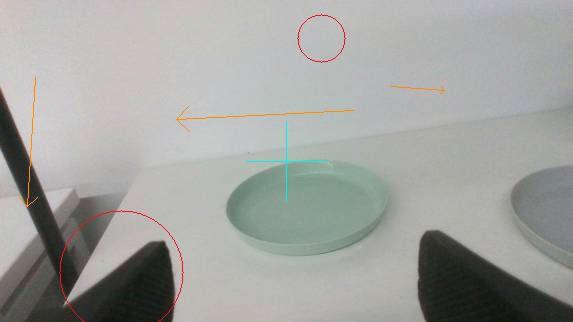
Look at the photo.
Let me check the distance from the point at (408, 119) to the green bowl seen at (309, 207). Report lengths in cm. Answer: Around 25.4cm, point to point.
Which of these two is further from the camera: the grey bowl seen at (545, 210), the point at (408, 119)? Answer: I think the point at (408, 119).
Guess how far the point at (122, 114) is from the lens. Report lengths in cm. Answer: Somewhere near 59.7cm.
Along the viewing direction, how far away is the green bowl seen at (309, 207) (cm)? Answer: The depth is 46.6cm.
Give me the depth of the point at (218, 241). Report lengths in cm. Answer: Close to 43.0cm.
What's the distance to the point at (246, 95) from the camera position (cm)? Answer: About 59.4cm.
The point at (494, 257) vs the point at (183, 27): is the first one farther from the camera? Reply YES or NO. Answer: NO
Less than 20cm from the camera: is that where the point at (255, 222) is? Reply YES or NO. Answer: NO
